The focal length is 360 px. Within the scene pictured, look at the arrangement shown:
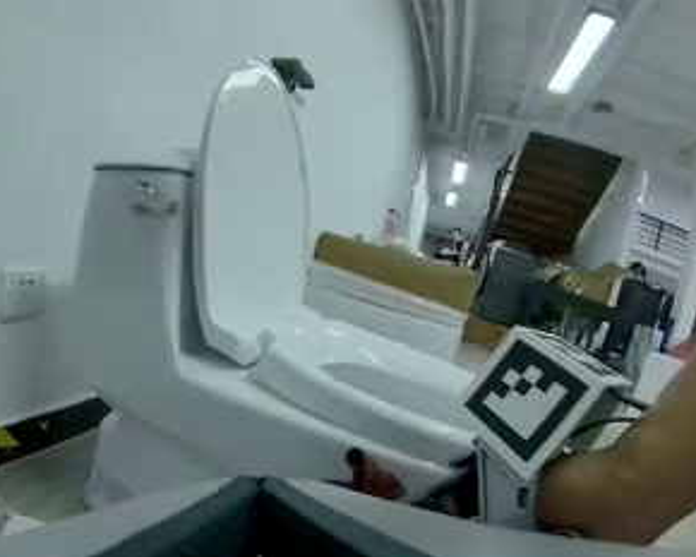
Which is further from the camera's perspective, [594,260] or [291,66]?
[594,260]

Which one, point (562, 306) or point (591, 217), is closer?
point (562, 306)

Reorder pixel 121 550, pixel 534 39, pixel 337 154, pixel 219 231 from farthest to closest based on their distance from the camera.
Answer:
pixel 534 39
pixel 337 154
pixel 219 231
pixel 121 550

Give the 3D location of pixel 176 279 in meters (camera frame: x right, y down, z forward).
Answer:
(-0.193, -0.001, 0.380)

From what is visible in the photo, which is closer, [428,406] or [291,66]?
[428,406]

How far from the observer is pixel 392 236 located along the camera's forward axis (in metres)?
2.231

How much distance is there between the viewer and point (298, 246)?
69.7cm

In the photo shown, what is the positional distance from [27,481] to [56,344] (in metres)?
0.284

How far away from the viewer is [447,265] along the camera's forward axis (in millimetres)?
1819

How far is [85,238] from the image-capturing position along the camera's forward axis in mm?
402

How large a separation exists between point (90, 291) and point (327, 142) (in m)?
1.499

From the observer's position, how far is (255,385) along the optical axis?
0.378 m

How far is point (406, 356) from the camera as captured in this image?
64.8 cm

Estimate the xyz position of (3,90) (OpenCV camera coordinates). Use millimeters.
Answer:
(-492, -305, 359)

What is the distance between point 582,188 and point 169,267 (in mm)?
5778

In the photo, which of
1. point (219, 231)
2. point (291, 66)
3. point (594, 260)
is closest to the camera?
point (219, 231)

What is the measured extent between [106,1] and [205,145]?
448 mm

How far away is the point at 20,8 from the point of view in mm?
338

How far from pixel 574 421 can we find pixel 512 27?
3.765 metres

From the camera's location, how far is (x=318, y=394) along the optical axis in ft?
1.156

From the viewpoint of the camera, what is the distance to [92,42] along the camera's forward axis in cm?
48.3

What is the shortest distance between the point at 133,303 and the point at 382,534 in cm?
40.1

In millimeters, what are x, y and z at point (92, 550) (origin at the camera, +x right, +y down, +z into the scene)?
(-50, 58, 51)
